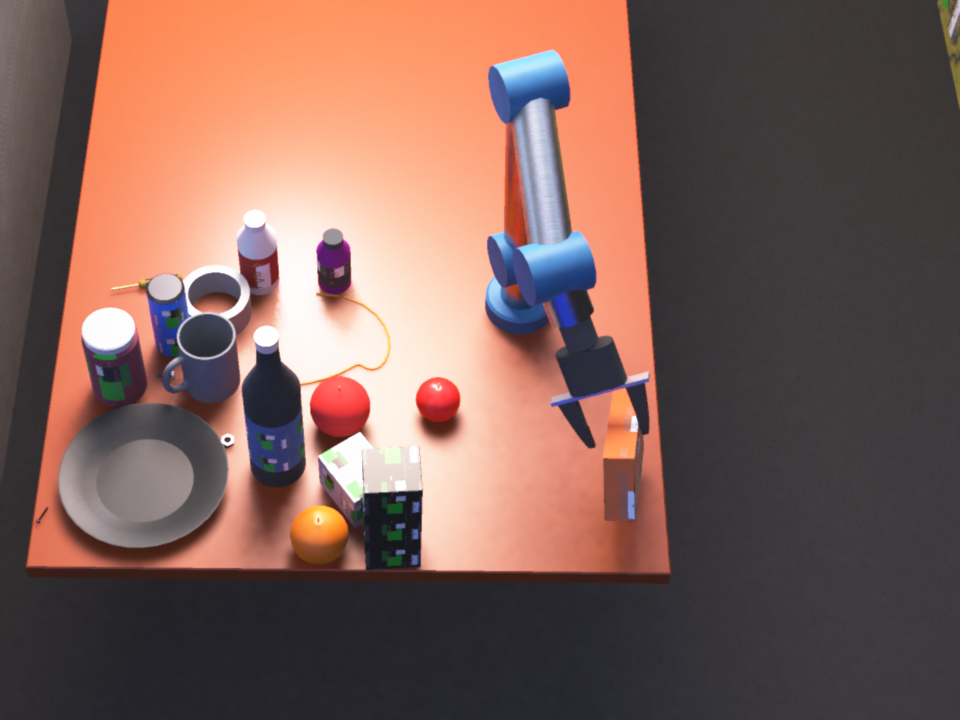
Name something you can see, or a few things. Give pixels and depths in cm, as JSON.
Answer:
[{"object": "can", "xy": [167, 311], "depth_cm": 255.2}]

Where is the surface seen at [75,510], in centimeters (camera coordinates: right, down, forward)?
(-53.8, 20.0, 247.8)

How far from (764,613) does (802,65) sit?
142.0cm

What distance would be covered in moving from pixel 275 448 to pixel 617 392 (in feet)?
1.520

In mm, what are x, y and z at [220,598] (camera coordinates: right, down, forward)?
(-480, 441, 3444)

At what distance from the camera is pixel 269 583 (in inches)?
136.46

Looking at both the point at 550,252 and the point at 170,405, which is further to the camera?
the point at 170,405

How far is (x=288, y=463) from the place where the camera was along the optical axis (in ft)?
8.165

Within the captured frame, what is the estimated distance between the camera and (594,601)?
11.390 feet

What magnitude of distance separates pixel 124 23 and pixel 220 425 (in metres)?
0.797

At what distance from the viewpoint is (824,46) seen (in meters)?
4.317

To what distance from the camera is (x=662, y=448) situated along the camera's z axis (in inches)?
144.50

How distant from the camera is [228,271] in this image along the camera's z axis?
2.677m

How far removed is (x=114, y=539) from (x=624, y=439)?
26.90 inches

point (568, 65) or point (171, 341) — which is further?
point (568, 65)

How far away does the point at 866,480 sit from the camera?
364.7 cm

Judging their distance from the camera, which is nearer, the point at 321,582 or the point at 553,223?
the point at 553,223

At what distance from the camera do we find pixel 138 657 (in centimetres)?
337.0
